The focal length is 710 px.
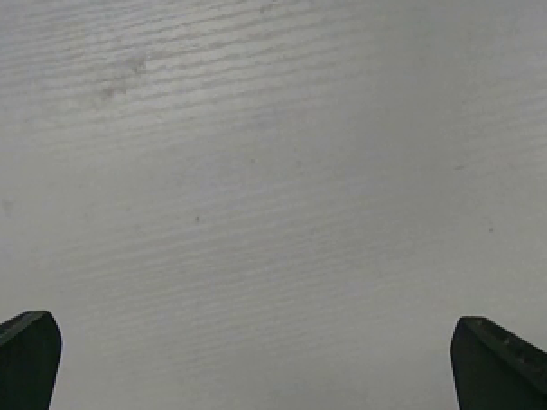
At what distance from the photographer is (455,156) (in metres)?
0.27

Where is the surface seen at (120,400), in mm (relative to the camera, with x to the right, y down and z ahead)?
(-61, 78, 279)

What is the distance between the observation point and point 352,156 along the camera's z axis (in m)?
0.27

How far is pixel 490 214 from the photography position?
0.27 m

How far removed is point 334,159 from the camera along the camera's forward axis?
27.3 centimetres

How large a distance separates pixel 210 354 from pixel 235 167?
2.93 inches

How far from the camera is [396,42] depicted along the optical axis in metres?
0.27

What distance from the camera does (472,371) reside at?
0.14m

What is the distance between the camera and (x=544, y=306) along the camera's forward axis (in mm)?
267

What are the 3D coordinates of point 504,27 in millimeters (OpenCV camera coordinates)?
(87, -66, 268)

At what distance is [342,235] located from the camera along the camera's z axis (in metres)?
0.27

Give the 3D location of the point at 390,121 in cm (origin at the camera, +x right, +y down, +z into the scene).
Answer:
(4.5, -3.1, 27.1)

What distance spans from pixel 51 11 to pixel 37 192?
0.231ft

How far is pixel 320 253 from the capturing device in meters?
0.27

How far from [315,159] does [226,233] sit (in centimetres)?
4.5

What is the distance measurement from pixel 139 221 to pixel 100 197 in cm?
1.8

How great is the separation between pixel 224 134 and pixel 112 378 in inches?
4.19

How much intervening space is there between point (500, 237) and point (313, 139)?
8.1 cm
